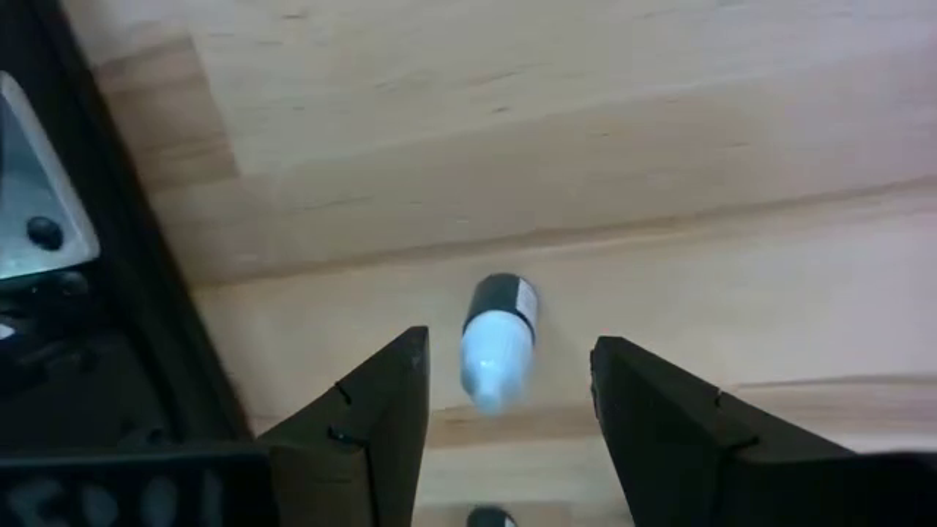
Depth of the small white-capped bottle from the viewer? No need to be exact.
11 cm
